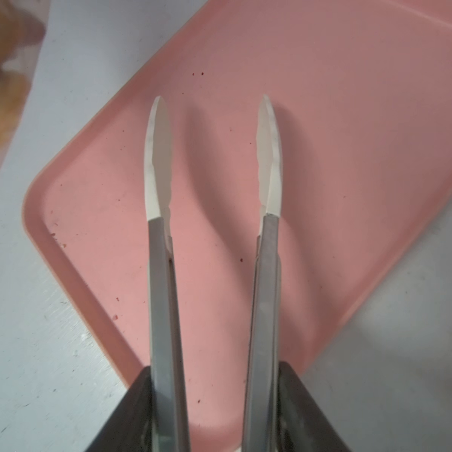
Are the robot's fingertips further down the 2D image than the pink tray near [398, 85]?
yes
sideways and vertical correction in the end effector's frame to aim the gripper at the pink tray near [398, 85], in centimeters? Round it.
right by 13 cm, then up by 10 cm
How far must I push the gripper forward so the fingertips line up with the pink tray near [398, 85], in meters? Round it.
around 0.13 m
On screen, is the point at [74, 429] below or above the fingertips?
below
